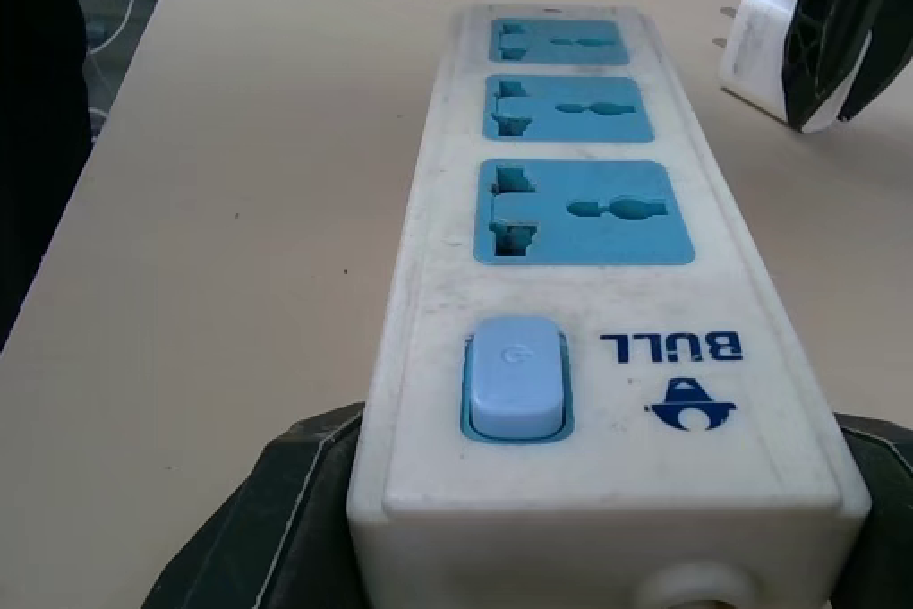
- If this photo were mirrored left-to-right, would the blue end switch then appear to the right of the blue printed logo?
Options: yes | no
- yes
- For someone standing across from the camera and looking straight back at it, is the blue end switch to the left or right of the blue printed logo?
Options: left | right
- right
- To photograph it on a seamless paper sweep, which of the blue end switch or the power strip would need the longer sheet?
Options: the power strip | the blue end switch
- the power strip
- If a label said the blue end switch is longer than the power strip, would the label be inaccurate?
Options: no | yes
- yes
